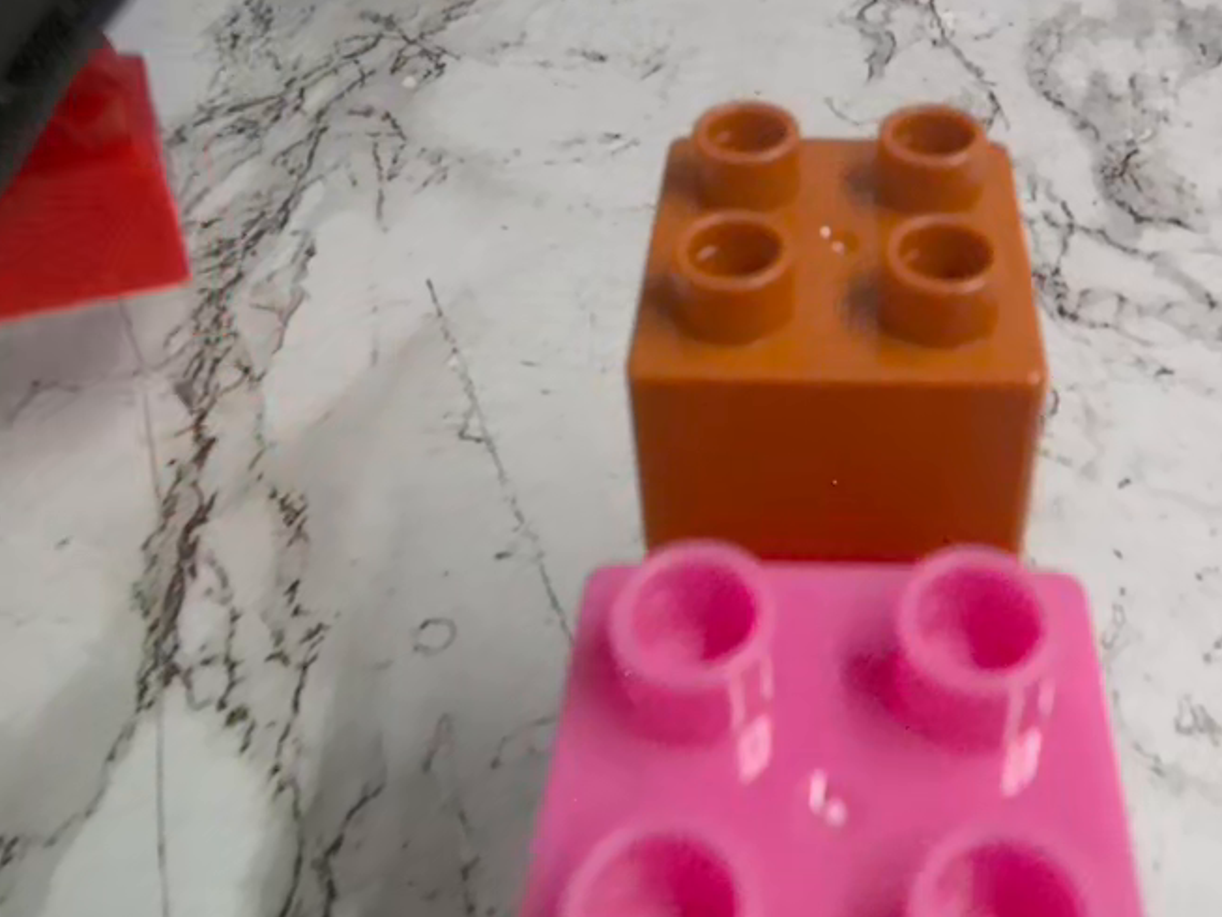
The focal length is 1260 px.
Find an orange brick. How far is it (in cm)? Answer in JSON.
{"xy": [831, 337], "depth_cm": 9.3}
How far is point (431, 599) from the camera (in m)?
0.151
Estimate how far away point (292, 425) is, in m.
0.172
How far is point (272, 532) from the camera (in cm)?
15.8
